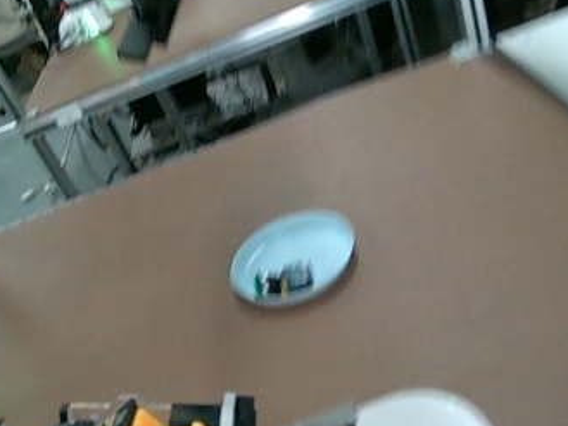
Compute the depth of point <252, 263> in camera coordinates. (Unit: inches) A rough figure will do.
39
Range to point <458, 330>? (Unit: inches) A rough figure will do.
30
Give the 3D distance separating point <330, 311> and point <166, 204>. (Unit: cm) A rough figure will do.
49
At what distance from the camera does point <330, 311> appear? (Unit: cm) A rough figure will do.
87
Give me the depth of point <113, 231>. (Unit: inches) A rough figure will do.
48
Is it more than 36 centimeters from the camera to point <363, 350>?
yes
